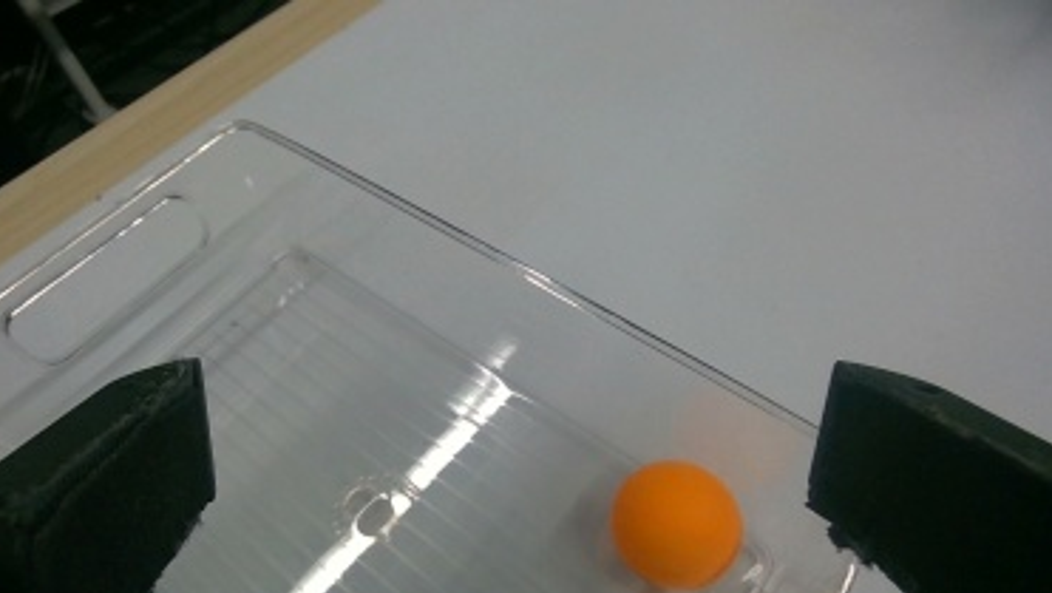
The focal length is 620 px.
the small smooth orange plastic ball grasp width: 1.5 inches
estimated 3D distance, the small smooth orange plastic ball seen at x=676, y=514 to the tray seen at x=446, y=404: 4.1 inches
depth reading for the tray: 10.2 inches
